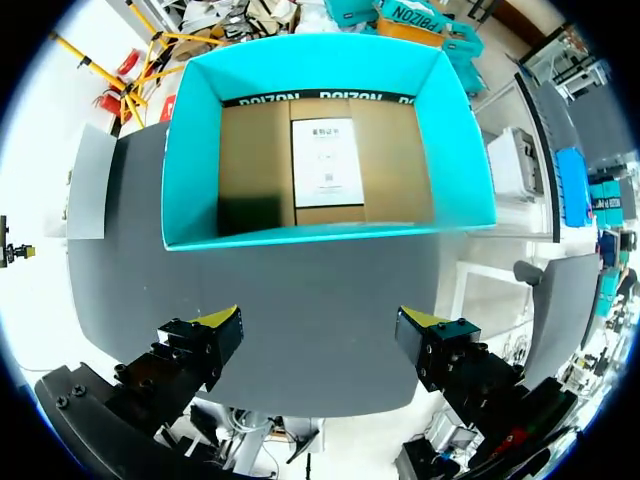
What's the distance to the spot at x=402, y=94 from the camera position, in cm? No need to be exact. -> around 32 cm
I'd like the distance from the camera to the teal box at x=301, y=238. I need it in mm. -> around 197 mm
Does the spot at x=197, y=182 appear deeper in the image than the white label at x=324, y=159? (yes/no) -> no
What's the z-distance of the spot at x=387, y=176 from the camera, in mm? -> around 346 mm
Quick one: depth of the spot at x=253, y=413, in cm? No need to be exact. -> around 36 cm
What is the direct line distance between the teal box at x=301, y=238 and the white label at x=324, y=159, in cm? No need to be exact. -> around 20 cm
